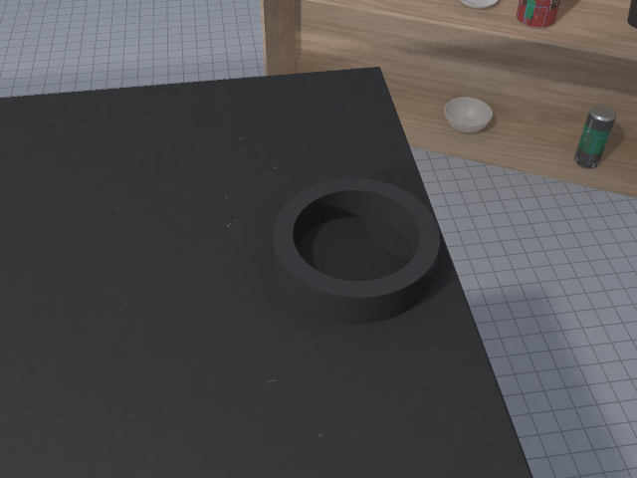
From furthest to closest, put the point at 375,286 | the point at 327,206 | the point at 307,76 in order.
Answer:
the point at 307,76
the point at 327,206
the point at 375,286

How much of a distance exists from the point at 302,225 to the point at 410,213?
2.68 inches

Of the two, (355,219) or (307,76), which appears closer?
(355,219)

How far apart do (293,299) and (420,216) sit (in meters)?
0.093

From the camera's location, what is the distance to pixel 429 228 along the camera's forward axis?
1.458 ft

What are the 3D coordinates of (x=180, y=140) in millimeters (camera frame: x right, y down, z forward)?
(-101, -72, 540)

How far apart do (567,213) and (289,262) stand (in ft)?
3.893

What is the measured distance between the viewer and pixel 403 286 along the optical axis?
41.3cm

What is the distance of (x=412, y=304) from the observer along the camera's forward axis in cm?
43.0

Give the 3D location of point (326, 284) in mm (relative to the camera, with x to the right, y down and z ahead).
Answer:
(5, 25, 414)

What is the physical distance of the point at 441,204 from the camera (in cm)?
150.7

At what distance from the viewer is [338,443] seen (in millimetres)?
372

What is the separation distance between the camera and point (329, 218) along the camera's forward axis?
0.482 meters

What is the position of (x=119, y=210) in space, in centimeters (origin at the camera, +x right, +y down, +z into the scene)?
(-13.2, -1.9, 48.9)

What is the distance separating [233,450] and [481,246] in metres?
1.119

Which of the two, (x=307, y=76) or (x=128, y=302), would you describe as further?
(x=307, y=76)

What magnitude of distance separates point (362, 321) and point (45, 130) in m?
0.290

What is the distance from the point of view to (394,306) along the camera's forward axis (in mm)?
420

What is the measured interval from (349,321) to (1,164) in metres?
0.279

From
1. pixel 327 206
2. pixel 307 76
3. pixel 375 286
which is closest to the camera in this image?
pixel 375 286

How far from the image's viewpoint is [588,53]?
1.530m

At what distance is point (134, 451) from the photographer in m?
0.369
